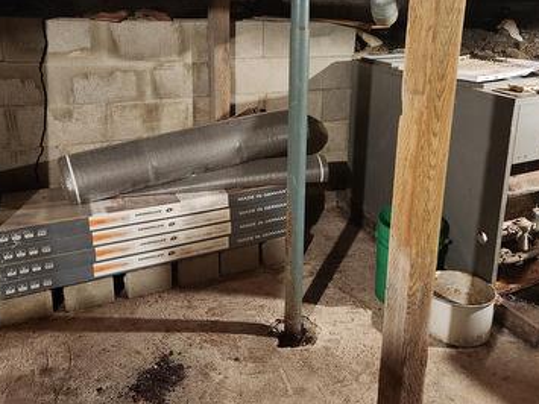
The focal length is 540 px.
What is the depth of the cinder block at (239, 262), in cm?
307.6
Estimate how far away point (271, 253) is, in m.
3.168
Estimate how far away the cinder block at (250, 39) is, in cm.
341.2
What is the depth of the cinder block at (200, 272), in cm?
296.3
